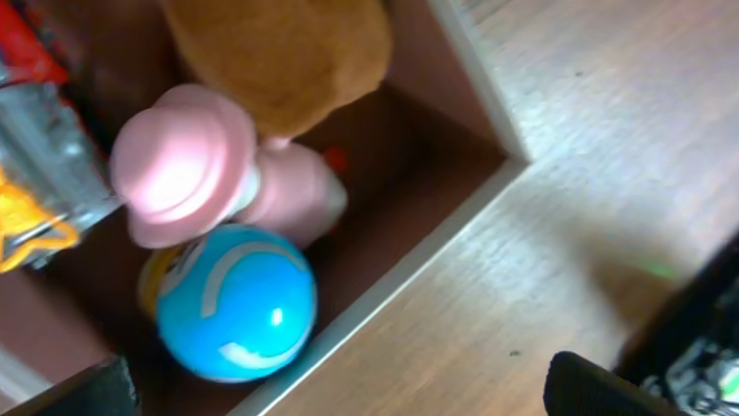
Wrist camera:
Question: How far from the tips of my gripper is the brown plush at 285,44 (m)?
Answer: The gap is 0.115 meters.

Question: Check whether the end effector's approach axis comes within 0.02 meters of the blue ball at 239,292. (yes/no)
Answer: no

Question: Say the depth of the blue ball at 239,292. Report lengths in m.
Answer: 0.145 meters or so.

